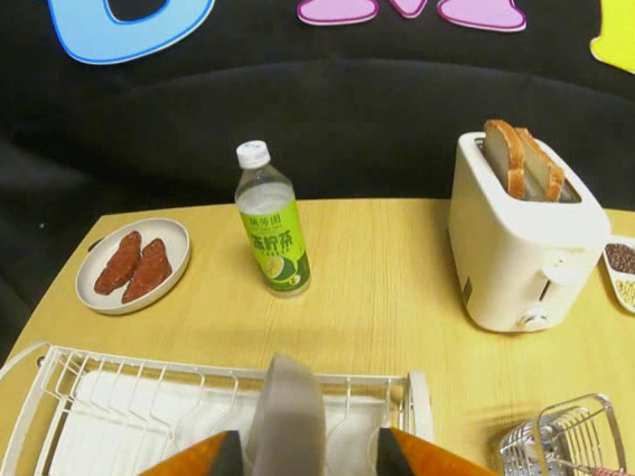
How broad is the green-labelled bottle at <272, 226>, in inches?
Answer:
about 2.2 in
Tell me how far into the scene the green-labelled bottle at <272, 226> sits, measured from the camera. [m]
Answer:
about 0.355 m
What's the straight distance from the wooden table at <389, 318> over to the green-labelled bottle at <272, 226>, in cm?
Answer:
about 17.6 cm
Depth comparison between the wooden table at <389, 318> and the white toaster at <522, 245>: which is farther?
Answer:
the wooden table
